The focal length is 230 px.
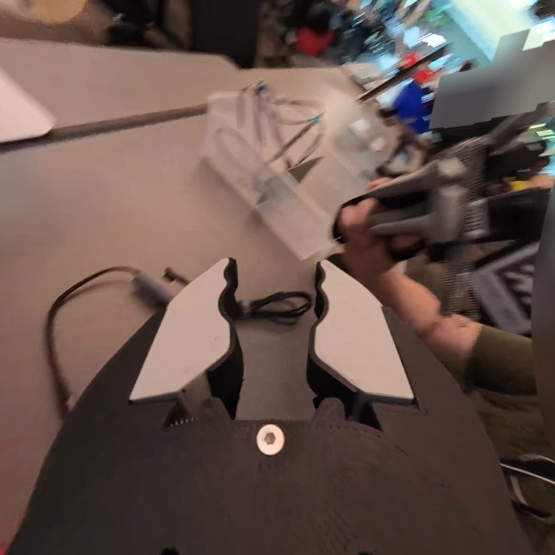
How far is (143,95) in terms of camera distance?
0.416m

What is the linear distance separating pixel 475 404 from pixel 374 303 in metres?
0.423

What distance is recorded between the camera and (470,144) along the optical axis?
170 mm

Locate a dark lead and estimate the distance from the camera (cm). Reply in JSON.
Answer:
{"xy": [52, 324], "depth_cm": 21.5}

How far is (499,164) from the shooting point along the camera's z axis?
161.0cm

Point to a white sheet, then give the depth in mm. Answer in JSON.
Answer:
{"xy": [18, 114], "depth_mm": 284}

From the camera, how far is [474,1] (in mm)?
4075

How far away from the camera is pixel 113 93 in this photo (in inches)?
15.06

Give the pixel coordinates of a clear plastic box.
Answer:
(270,156)

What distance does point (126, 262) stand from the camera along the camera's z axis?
27.3 centimetres

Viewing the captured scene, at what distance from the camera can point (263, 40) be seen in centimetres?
308.6

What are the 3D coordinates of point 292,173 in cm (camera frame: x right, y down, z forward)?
(2.7, -19.4, 43.5)

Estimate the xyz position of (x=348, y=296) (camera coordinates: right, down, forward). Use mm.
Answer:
(30, 8, 97)

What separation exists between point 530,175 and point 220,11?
11.487 ft

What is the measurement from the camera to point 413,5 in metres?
4.358

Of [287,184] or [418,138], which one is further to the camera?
[418,138]

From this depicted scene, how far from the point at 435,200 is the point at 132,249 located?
1.015 feet

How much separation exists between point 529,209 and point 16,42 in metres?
0.673

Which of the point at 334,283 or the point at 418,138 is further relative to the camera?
the point at 418,138

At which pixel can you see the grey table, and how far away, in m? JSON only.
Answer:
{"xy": [90, 210], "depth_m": 0.279}

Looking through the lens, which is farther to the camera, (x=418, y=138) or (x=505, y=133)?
(x=418, y=138)

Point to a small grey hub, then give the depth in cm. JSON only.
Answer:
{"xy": [147, 288], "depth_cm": 26.5}

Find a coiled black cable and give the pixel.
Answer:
(277,306)
